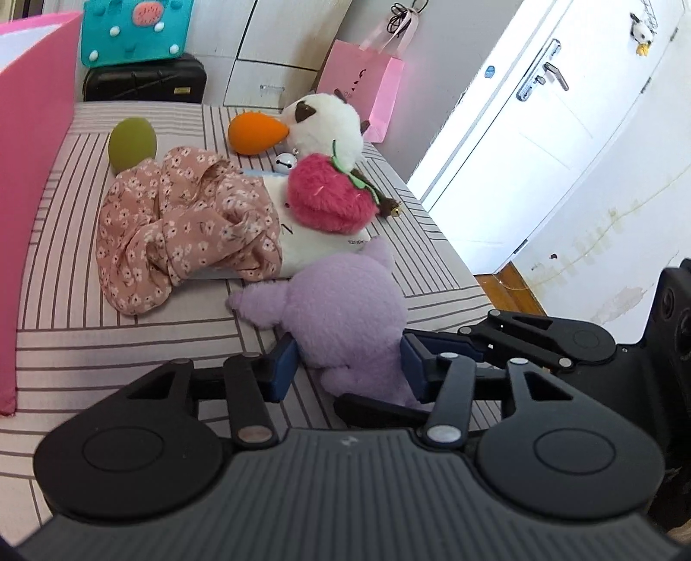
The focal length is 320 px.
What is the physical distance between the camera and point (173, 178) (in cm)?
14.3

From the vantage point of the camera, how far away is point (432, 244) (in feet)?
0.974

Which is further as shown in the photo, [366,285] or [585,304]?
[585,304]

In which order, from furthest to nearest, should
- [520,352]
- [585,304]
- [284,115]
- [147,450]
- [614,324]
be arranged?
1. [585,304]
2. [614,324]
3. [284,115]
4. [520,352]
5. [147,450]

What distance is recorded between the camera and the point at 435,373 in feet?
0.339

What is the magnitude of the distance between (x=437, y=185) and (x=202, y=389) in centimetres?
86.1

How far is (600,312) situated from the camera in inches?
44.78

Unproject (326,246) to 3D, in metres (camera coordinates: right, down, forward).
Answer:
(-0.013, -0.013, 0.203)

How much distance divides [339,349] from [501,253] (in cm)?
145.9

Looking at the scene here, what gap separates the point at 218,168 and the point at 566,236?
1.566m

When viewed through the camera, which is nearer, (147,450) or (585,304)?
(147,450)

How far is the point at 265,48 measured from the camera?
87.0 cm

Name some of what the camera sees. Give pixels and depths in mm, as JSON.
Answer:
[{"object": "green ball", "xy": [132, 143], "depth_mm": 172}, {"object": "purple plush toy", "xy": [346, 311], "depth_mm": 143}, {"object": "orange beak", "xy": [256, 133], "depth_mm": 246}, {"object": "red strawberry plush", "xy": [328, 199], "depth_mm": 188}, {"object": "floral pink cloth", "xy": [182, 229], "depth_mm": 124}]

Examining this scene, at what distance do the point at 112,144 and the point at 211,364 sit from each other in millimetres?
165

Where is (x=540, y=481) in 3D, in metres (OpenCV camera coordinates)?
(0.032, 0.036, 0.038)

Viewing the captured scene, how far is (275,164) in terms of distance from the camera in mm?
258

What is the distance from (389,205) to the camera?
0.889 feet

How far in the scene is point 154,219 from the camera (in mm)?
140
